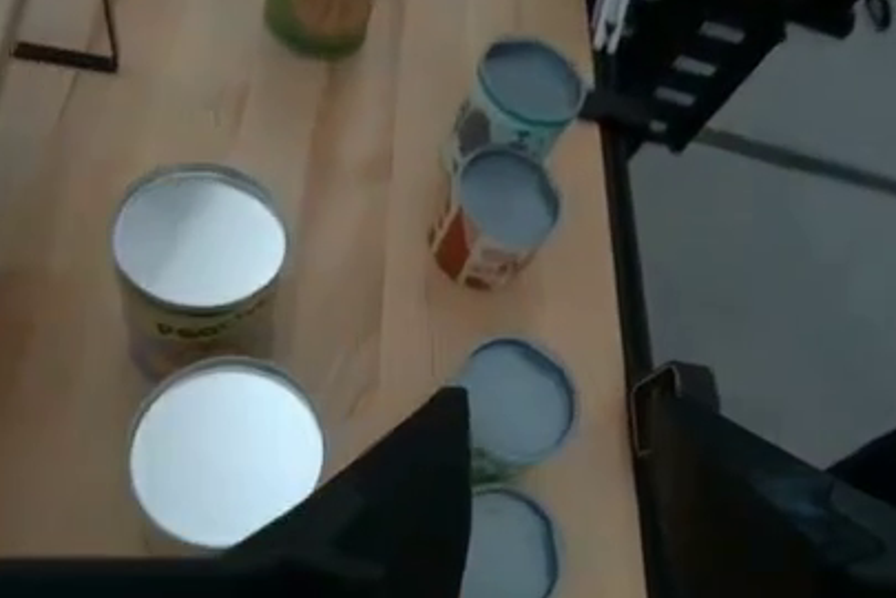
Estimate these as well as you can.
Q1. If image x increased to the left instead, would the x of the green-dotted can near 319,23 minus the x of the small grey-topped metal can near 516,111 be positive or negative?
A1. positive

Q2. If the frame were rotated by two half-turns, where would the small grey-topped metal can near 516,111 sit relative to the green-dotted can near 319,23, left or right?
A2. right

